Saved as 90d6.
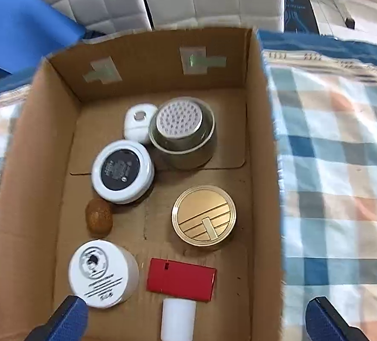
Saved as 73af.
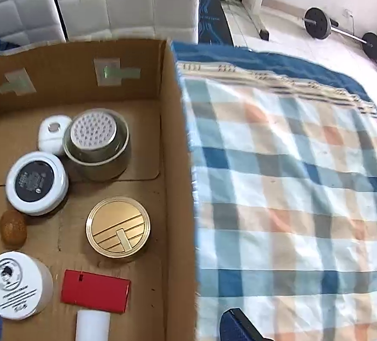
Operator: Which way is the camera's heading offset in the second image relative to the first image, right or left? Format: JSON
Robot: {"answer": "right"}
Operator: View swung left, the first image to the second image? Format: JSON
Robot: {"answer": "no"}
